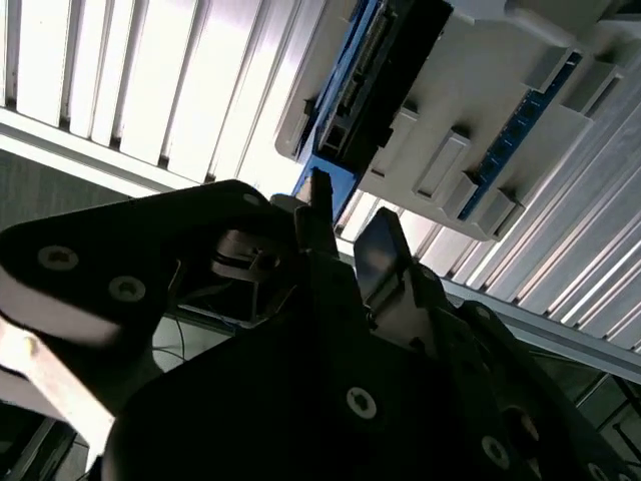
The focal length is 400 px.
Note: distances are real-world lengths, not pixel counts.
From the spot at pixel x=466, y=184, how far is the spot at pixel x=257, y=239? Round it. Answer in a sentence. It comes to 0.25 m.
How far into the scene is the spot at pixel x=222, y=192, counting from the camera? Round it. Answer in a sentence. That's 0.11 m.
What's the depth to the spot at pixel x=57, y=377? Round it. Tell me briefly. Roughly 0.06 m.
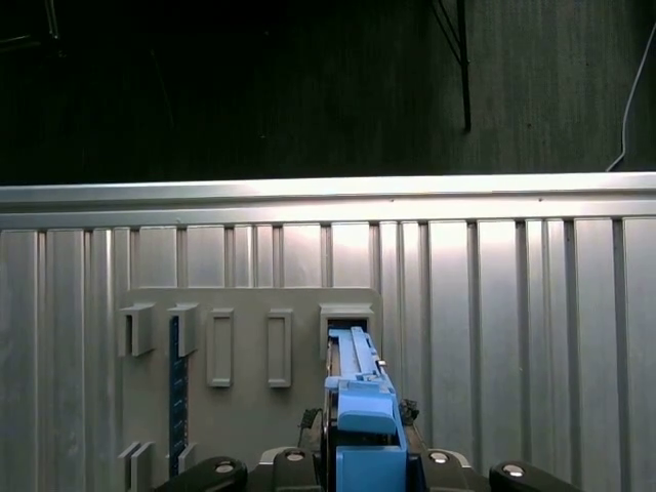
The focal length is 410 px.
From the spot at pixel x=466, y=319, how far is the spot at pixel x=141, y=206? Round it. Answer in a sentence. It comes to 0.28 m.
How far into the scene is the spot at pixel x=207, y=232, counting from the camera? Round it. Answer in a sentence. That's 0.33 m.
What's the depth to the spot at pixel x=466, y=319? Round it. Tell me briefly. Roughly 0.33 m.
